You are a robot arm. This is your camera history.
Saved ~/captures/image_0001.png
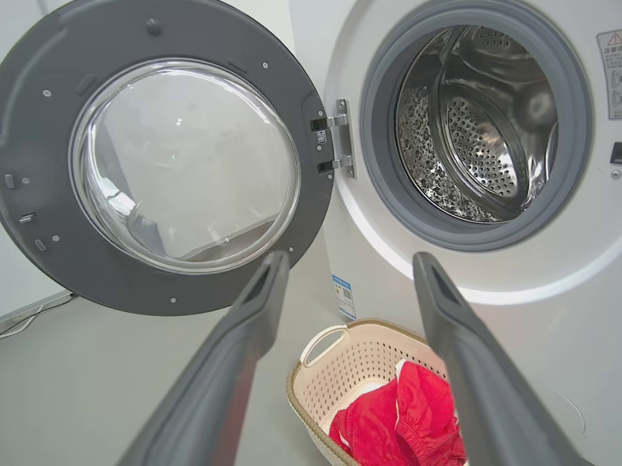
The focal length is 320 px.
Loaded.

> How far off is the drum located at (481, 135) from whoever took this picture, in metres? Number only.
0.655
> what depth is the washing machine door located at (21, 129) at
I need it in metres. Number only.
0.328
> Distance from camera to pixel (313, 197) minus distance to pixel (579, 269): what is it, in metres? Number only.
0.211
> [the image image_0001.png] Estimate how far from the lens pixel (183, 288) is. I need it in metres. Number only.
0.446
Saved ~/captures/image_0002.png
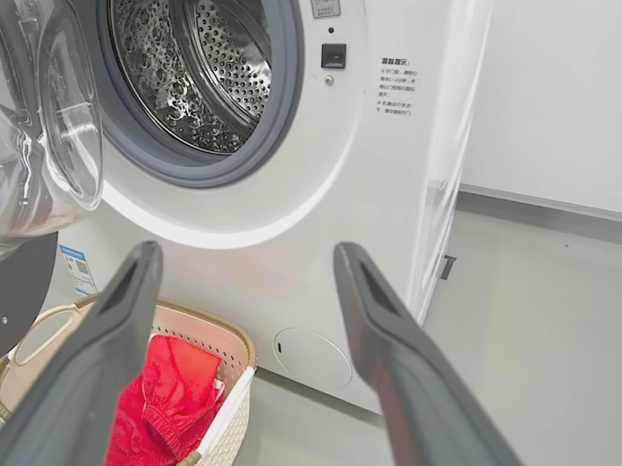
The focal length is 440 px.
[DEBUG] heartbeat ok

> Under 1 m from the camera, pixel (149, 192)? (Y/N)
Y
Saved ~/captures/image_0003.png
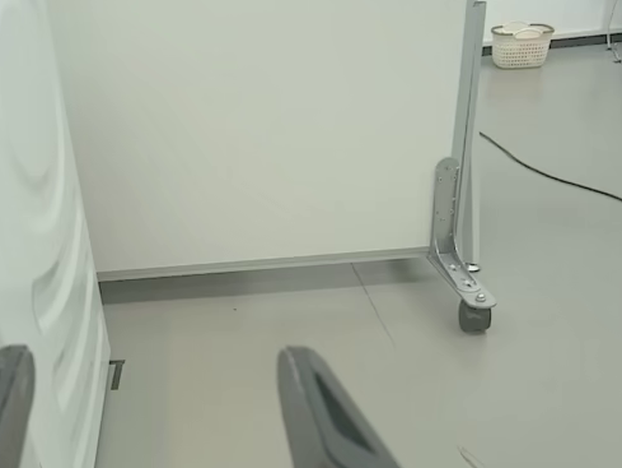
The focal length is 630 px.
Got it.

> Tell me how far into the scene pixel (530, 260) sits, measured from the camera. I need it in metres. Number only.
1.212
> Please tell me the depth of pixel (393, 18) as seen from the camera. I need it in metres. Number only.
0.960
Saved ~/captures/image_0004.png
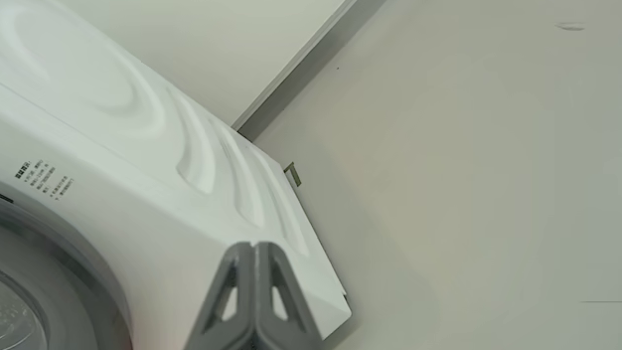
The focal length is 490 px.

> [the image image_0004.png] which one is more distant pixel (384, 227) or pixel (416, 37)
pixel (416, 37)
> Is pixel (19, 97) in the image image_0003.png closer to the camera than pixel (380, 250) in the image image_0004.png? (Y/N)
Y
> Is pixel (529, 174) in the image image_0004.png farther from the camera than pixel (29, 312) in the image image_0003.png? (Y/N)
Y
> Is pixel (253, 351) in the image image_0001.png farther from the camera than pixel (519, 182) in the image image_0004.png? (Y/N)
N
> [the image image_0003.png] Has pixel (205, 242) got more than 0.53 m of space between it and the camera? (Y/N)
Y
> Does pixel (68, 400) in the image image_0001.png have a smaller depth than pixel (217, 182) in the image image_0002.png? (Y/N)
N
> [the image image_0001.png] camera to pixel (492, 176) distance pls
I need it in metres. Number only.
0.664
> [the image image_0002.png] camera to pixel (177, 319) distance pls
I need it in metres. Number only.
0.534
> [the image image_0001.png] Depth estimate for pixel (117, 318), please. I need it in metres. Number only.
0.947
